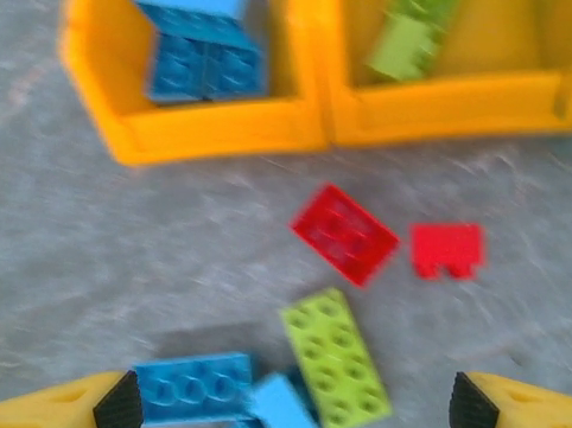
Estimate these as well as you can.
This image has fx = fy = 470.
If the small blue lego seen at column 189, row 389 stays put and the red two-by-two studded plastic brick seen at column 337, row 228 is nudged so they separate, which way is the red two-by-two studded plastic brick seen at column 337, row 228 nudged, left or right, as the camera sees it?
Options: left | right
right
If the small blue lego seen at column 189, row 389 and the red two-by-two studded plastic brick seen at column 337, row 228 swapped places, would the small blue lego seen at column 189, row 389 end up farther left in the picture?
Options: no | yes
no
